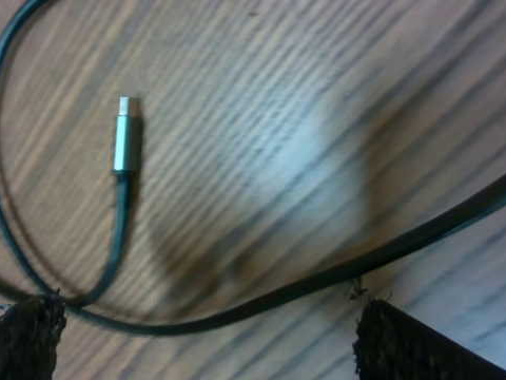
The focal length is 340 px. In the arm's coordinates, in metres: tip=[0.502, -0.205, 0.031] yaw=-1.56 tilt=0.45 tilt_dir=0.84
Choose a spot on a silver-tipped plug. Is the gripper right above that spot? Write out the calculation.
Silver-tipped plug: at (129, 119)
Going straight down, the gripper lands at: (245, 271)
Offset right in the picture ~ -0.045 m
Offset up in the picture ~ 0.056 m
Picture right, in the arm's axes = (cos(yaw), sin(yaw)) = (cos(-1.56), sin(-1.56)) = (0.011, -1.000)
Picture up, in the arm's axes = (-sin(yaw), cos(yaw)) = (1.000, 0.011)
Move = offset right * picture right + offset up * picture up = -0.045 * (0.011, -1.000) + 0.056 * (1.000, 0.011) = (0.056, 0.046) m
New position = tip + move = (0.502, -0.205) + (0.056, 0.046) = (0.558, -0.159) m
Length of the move = sqrt(0.056**2 + 0.046**2) = 0.072 m
Lined up (within 0.02 m)? 0.072 >= 0.02, so no
